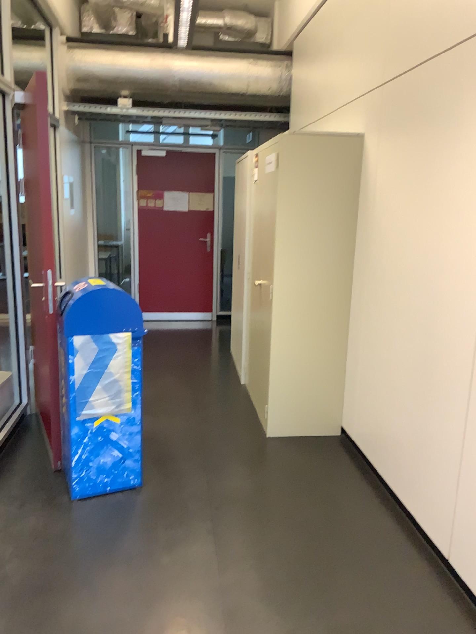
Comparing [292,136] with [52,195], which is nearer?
[52,195]

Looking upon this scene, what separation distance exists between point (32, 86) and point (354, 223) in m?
1.94

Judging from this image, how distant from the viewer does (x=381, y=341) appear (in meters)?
2.88

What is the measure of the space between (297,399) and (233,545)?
4.12 ft

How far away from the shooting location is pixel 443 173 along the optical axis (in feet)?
7.18

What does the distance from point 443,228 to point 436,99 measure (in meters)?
0.57

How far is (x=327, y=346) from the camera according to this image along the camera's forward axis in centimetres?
337

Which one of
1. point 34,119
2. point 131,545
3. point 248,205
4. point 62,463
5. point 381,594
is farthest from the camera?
point 248,205

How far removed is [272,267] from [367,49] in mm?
1377

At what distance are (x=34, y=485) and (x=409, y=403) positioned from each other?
1.94 meters

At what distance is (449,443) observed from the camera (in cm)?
215

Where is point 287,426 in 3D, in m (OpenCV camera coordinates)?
(0.33, 0.76, 3.44)

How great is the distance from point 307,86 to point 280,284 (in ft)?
6.85

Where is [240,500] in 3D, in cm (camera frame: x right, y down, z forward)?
(2, 96, 267)

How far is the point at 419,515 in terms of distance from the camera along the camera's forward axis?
95.5 inches

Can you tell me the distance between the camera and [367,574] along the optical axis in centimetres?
216

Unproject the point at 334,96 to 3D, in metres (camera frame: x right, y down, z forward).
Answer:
(0.68, -1.48, 3.67)

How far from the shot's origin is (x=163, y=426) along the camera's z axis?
3.55m

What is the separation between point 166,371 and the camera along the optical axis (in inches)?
184

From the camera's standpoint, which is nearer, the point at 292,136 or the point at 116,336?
the point at 116,336

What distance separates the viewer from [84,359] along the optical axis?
2.56 metres

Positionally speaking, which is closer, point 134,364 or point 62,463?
point 134,364

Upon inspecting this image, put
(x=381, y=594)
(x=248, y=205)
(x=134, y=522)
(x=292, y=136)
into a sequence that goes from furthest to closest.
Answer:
1. (x=248, y=205)
2. (x=292, y=136)
3. (x=134, y=522)
4. (x=381, y=594)
